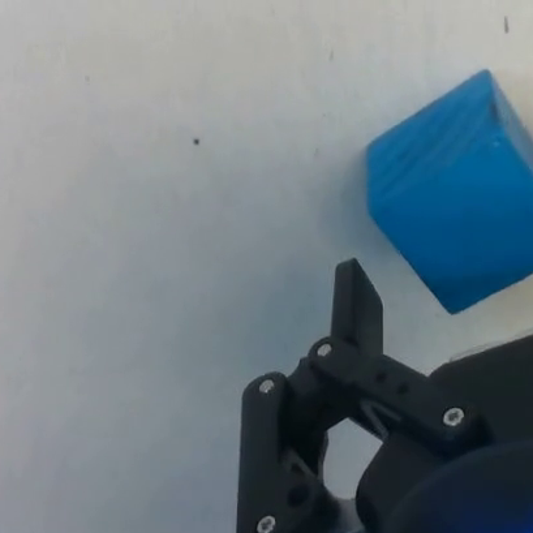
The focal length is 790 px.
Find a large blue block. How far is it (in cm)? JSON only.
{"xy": [464, 196], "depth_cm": 24.0}
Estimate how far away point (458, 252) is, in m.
0.253
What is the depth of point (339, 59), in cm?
26.6
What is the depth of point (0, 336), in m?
0.344
